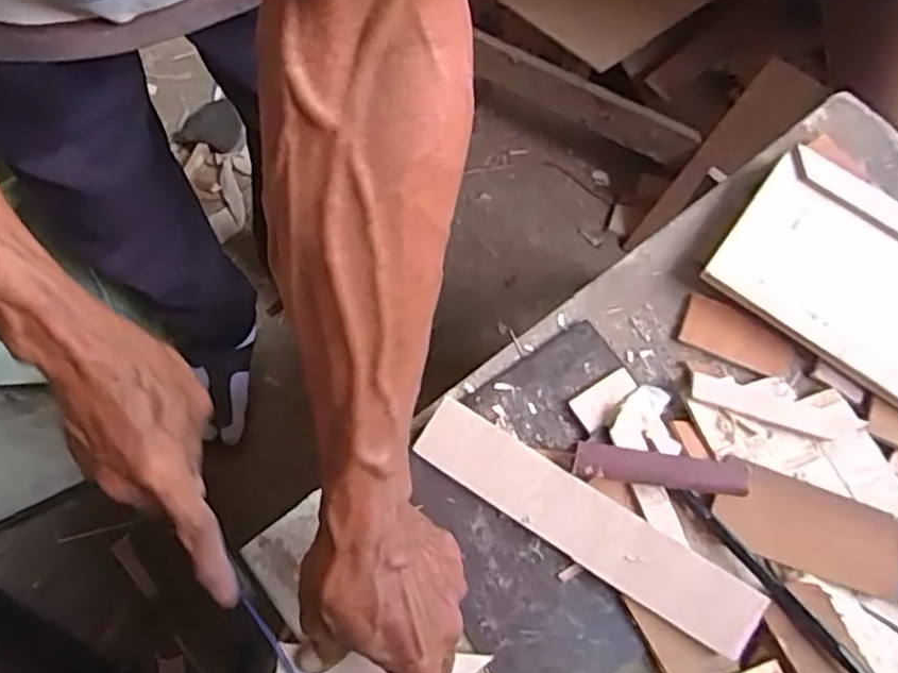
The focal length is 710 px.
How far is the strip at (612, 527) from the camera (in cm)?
43.4
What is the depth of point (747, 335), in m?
0.484
